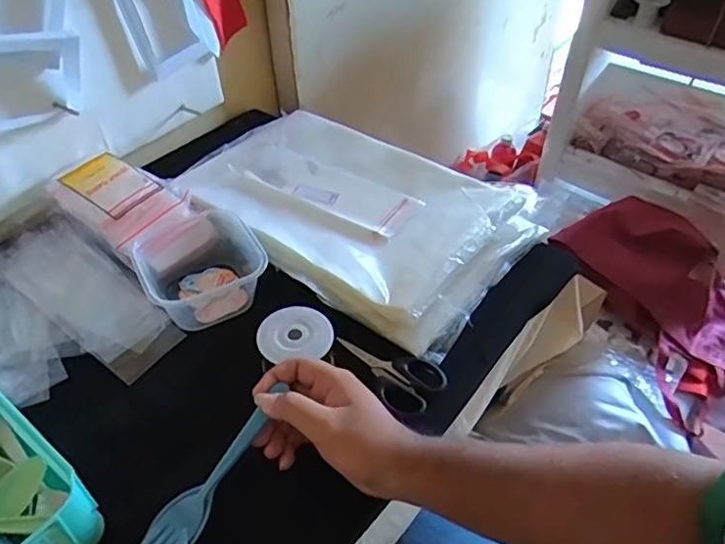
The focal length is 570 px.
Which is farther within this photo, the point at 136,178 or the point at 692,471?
the point at 136,178

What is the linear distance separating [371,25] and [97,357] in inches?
45.98

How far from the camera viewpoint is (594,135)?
4.608 feet

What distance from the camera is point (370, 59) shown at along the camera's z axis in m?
1.509

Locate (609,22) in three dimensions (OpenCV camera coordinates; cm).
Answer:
(51.2, -52.1, 120.4)

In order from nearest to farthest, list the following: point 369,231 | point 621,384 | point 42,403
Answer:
point 42,403 < point 369,231 < point 621,384

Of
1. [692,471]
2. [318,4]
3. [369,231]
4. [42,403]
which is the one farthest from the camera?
[318,4]

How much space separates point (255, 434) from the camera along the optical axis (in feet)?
1.443

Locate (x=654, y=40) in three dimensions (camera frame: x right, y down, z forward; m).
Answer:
(0.589, -0.468, 1.173)

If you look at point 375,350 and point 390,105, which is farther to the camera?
point 390,105

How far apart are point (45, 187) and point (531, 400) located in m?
0.831

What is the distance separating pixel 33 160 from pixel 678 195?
1.255m

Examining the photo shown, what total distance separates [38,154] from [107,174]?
0.082m

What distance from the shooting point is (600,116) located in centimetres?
138.8

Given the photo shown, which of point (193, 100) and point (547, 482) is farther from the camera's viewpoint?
point (193, 100)

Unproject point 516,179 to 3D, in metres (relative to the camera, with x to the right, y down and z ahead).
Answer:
(0.393, -0.237, 1.473)

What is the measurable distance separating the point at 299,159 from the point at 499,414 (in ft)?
1.918

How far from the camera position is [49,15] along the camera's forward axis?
57.6 cm

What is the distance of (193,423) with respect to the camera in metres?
0.532

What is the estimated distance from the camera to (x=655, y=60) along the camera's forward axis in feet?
4.164

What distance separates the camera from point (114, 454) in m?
0.509

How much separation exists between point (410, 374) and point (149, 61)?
0.491 m

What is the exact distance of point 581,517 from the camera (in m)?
0.391
